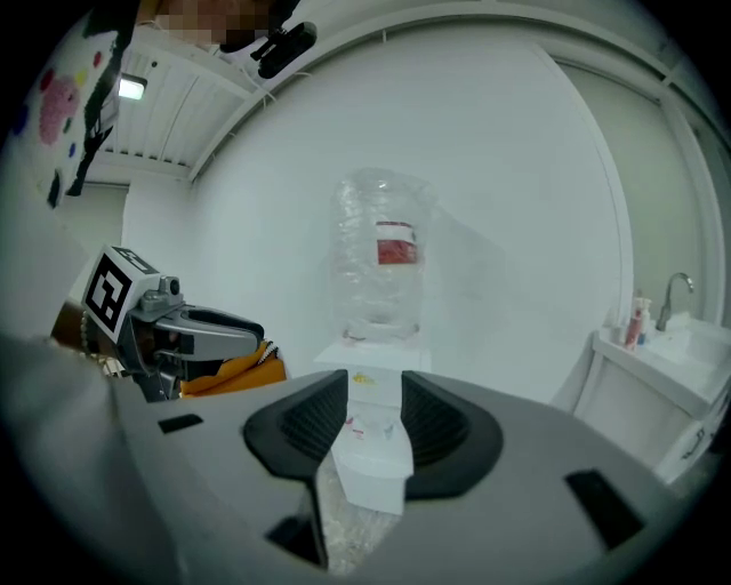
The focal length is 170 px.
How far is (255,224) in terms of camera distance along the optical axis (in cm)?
102.0

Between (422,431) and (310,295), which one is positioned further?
(310,295)

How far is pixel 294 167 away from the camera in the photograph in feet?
2.75

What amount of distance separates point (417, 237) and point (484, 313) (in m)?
0.39

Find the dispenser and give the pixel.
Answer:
[375,450]

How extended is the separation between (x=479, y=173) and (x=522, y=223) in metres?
0.24

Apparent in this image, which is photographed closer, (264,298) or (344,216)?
(344,216)

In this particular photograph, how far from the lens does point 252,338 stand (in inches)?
6.04

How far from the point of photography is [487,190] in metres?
0.50

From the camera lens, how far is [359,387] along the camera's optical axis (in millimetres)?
392

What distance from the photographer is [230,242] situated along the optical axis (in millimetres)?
1191

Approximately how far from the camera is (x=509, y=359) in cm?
52.0

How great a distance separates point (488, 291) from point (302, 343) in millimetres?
952

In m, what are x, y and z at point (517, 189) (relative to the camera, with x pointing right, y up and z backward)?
(0.520, 0.356, -0.450)

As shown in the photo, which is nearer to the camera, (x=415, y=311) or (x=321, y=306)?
(x=415, y=311)

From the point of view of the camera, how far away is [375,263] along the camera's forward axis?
1.286 feet

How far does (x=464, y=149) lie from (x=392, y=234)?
522 millimetres

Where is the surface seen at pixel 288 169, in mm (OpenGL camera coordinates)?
(-502, 719, -855)
